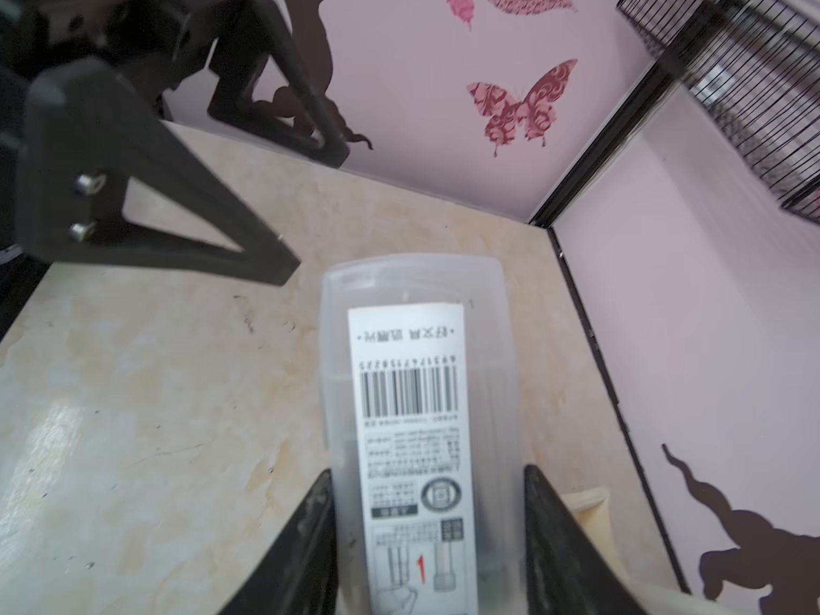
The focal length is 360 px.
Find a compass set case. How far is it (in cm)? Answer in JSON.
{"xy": [414, 366], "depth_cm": 7.4}
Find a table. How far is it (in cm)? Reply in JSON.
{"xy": [59, 433], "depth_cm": 28.7}
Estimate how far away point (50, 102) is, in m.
0.088
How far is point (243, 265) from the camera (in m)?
0.136
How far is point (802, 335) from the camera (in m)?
0.400
